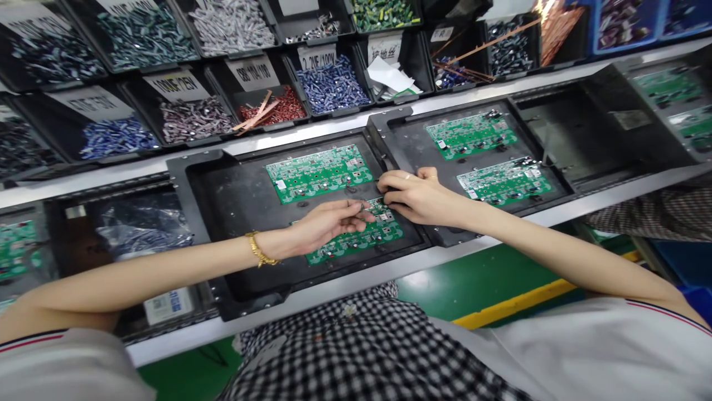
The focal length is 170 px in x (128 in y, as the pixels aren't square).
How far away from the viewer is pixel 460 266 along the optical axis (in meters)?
0.982

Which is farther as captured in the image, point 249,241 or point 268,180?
point 268,180

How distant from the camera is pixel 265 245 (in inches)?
7.32

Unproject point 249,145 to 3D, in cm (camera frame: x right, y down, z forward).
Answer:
(-17.8, -12.2, 28.8)

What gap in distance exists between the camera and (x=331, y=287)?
10.62 inches

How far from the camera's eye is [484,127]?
344 mm

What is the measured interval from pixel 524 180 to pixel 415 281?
0.960m

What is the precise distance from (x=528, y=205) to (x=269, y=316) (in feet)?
1.605

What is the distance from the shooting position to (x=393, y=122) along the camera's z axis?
32.9cm

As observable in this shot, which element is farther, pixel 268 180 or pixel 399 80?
pixel 399 80

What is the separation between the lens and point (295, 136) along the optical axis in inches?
11.71

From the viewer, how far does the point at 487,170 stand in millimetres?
328

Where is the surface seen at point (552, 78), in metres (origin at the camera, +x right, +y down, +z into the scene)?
(0.415, -0.342, 0.383)

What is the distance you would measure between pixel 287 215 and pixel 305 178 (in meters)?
0.086

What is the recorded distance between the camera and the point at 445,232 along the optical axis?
0.253 meters

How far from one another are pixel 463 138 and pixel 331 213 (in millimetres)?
319

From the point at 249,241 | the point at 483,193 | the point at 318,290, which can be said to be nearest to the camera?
the point at 249,241

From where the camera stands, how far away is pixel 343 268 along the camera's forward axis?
26.5 centimetres

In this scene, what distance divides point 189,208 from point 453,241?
36.8 centimetres

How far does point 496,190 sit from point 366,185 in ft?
0.773

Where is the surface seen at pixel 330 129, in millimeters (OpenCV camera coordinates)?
(-45, -162, 303)

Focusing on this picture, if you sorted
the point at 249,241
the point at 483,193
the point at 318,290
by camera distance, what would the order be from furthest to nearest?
the point at 483,193, the point at 318,290, the point at 249,241
